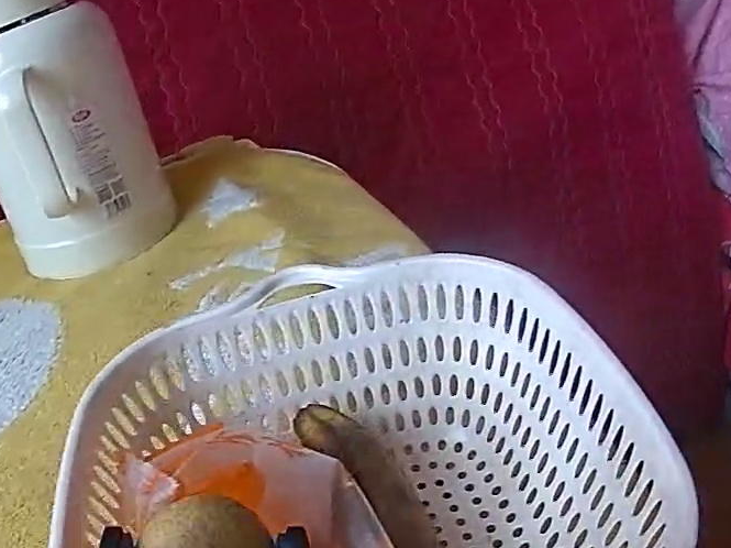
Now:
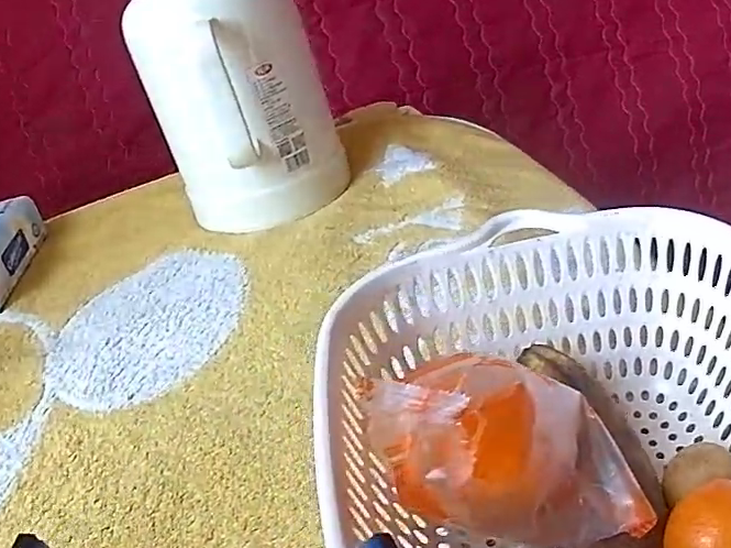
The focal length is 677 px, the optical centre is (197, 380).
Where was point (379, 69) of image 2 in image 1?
[228, 97]
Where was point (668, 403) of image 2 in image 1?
[466, 452]
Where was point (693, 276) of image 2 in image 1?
[484, 323]
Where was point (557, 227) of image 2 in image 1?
[334, 281]
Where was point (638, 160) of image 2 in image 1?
[497, 177]
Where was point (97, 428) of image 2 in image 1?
out of view
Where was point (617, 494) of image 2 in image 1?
out of view
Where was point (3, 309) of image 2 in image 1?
out of view
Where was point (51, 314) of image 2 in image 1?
out of view
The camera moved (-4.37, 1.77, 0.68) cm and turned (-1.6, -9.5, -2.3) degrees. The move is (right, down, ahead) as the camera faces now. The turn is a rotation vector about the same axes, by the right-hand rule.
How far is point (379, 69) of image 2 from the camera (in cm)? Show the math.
Match in image 1: (228, 97)
Lens distortion: too large to triangulate
Estimated depth ≈ 79.0 cm
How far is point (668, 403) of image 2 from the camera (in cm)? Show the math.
Match in image 1: (466, 452)
Lens distortion: too large to triangulate
Estimated depth ≈ 22.1 cm
